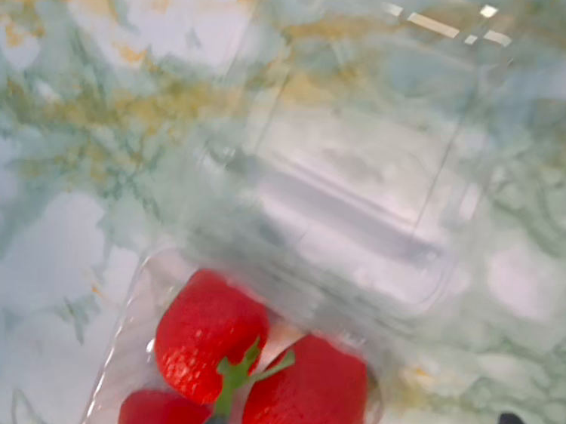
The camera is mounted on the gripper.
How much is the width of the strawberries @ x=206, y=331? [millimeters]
Around 31 millimeters, I'd say.
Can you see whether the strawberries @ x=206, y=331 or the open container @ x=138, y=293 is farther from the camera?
The open container lies farther out.
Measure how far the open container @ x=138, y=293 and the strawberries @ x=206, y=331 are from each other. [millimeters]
51 millimeters or so.
